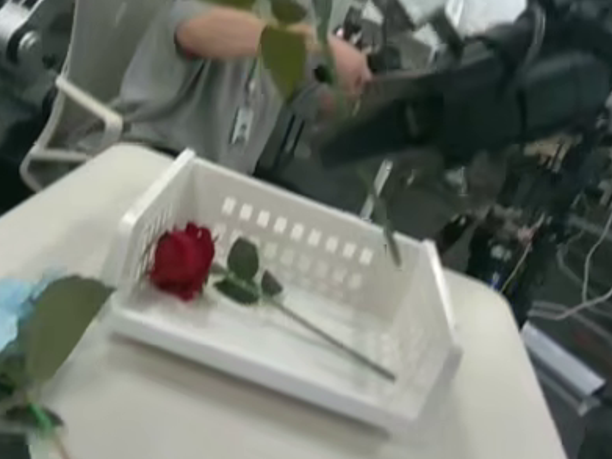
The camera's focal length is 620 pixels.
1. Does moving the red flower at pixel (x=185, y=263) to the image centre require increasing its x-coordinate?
Yes
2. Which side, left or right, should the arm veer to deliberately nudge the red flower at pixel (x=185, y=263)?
Left
